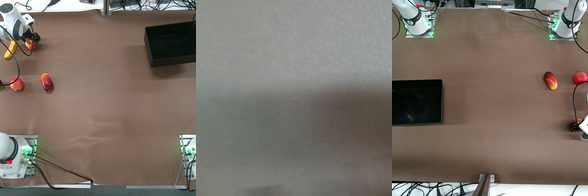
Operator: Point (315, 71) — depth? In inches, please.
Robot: 6.7 inches
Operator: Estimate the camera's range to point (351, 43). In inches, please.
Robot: 6.5 inches
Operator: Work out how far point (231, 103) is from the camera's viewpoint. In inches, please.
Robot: 7.1 inches
